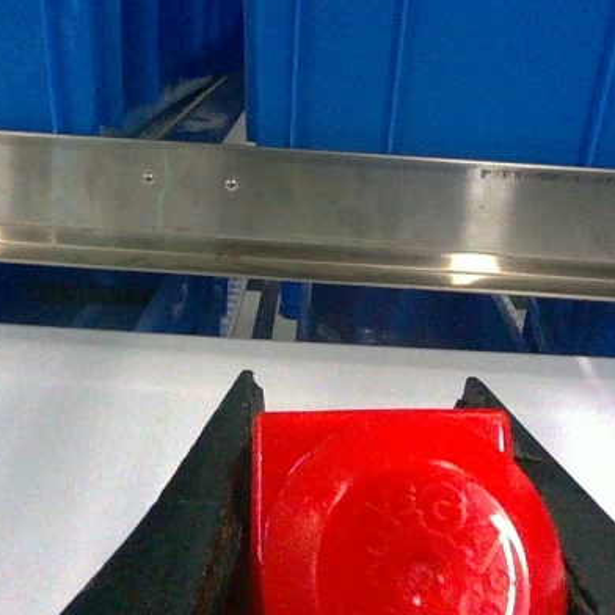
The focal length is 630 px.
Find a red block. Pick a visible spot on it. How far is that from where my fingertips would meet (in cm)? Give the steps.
Where the fingertips would meet: at (356, 394), depth ≈ 10.1 cm
Red block: at (391, 515), depth ≈ 6.3 cm
Forward = object depth - fingertip depth = 6.3 - 10.1 = -3.8 cm
Right of the fingertips ≈ 0.0 cm
Down from the fingertips ≈ 0.4 cm
Straight-line distance = sqrt(forward^2 + right^2 + down^2) = sqrt((-3.8)^2 + 0.0^2 + 0.4^2) = 3.8 cm
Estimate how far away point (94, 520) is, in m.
0.381
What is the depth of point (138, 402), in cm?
46.2
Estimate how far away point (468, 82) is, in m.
0.408
